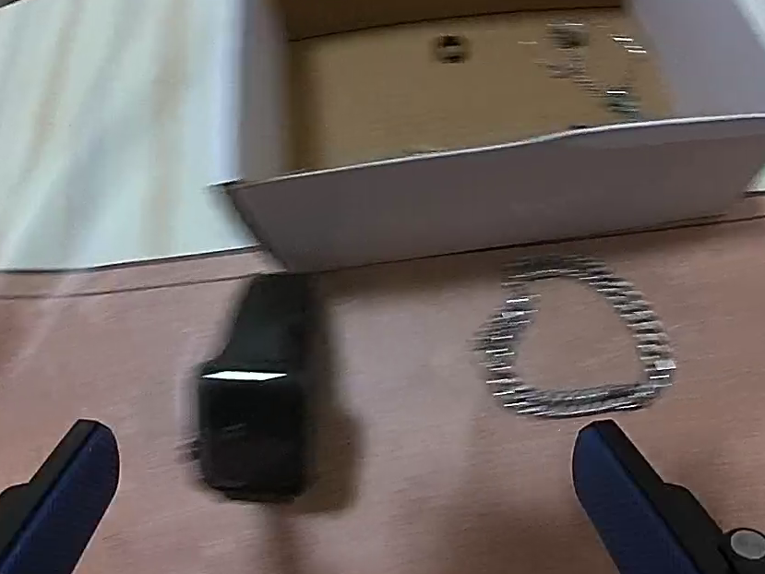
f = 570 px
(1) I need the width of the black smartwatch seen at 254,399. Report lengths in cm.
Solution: around 3.2cm
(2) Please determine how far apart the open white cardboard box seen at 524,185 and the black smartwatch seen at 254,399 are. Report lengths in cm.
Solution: around 9.5cm
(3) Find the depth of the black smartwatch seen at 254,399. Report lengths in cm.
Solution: around 14.4cm
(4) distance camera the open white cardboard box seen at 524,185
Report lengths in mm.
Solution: around 155mm
